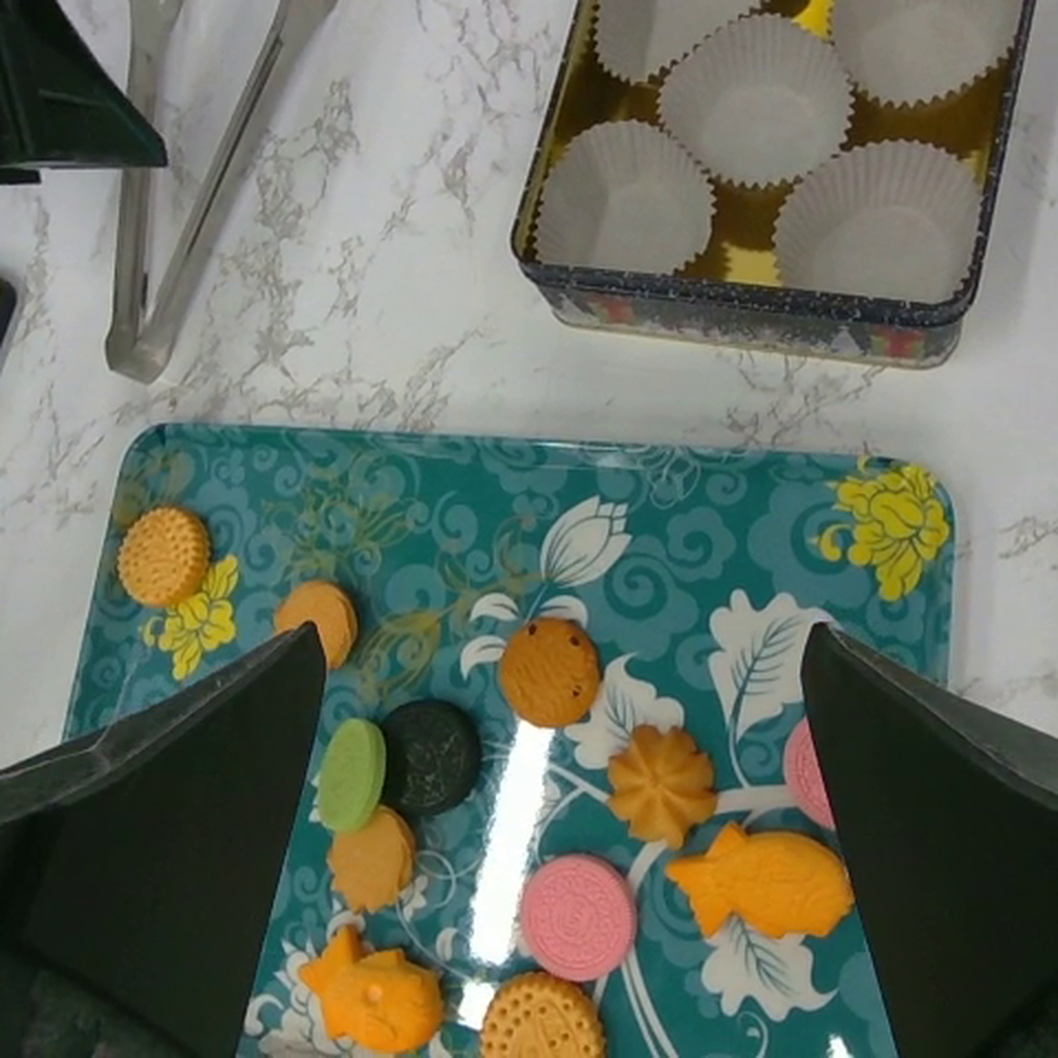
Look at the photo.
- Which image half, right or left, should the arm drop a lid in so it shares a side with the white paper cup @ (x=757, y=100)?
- right
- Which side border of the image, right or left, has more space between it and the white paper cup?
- left
